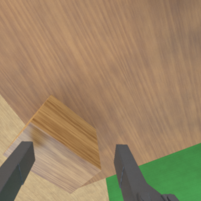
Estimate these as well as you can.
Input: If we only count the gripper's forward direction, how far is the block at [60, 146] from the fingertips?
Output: 0.9 cm
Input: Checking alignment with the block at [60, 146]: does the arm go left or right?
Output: left
